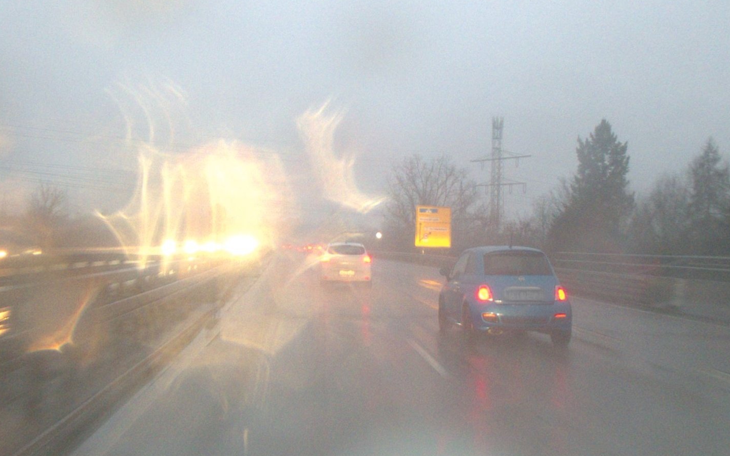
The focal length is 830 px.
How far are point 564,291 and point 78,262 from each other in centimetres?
837

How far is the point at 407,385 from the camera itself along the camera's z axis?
70.4m

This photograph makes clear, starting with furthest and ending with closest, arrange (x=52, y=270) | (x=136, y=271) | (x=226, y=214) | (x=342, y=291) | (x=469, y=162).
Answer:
(x=469, y=162) → (x=226, y=214) → (x=342, y=291) → (x=136, y=271) → (x=52, y=270)

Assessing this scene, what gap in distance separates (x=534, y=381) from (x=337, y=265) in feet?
49.0

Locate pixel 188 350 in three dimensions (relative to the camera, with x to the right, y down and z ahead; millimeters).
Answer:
(-2406, 1597, 11214)

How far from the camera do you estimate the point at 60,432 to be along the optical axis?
6.29m

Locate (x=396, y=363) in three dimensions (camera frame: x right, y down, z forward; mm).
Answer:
(2691, 10995, 70574)

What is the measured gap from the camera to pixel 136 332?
12.3 metres

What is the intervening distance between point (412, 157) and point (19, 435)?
6594 centimetres

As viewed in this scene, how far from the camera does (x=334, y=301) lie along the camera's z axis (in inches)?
1022

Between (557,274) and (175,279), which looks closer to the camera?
(557,274)

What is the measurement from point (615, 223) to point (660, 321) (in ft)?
4.62

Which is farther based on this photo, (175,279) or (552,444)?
(175,279)

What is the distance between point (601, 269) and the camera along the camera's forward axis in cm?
1183

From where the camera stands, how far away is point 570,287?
39.1 feet

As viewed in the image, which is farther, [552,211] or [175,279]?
[175,279]

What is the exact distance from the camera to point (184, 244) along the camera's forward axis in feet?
169

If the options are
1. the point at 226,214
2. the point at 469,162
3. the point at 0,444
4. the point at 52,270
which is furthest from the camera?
the point at 469,162

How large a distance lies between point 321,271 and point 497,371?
577 inches

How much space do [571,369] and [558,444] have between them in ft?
3.31

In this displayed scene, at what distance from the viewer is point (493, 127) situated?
231 feet

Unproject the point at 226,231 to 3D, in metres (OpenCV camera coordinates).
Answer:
(-5.80, 0.13, 34.50)

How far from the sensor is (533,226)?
467 inches
